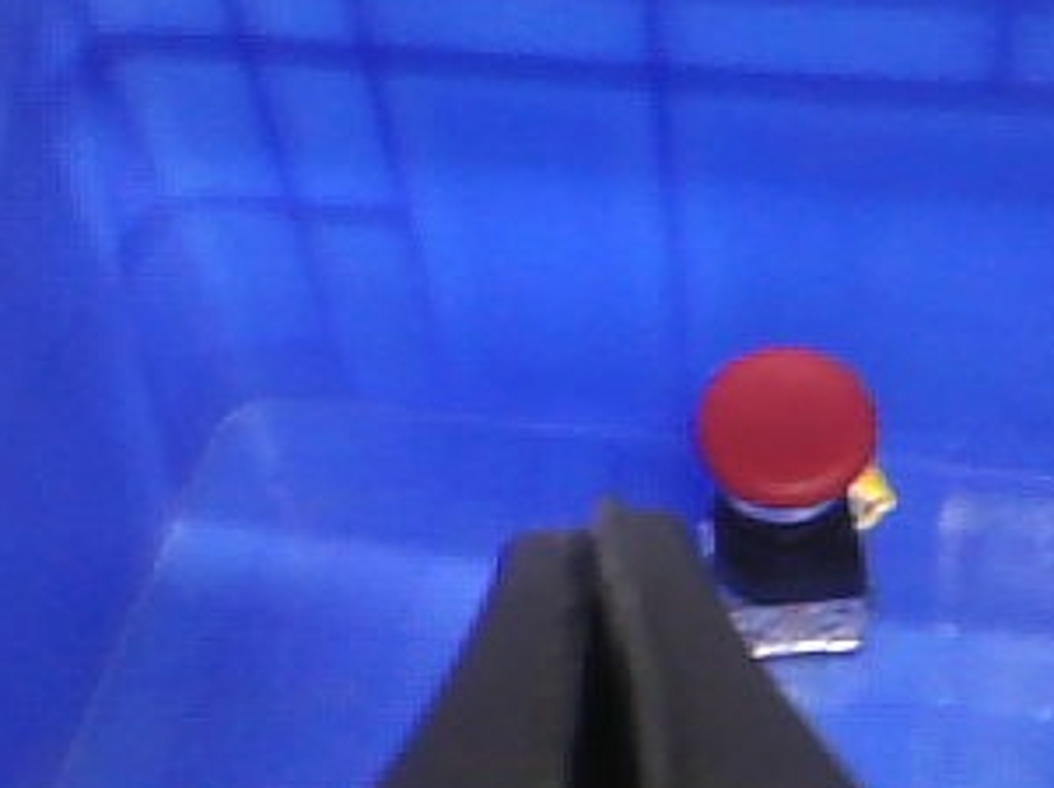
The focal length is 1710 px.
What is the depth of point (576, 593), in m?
0.101
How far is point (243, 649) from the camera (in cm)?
40.3
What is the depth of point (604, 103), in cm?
35.4
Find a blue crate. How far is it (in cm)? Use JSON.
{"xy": [260, 253], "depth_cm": 41.2}
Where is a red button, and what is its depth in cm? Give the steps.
Position in the image: (789, 415)
Edges: (698, 427), (877, 427)
Apparent size = 877 - 698 = 179 px
True size ≈ 3.5 cm
Distance = focal length * true size / apparent size = 1710 * 3.5 / 179 = 33.4 cm
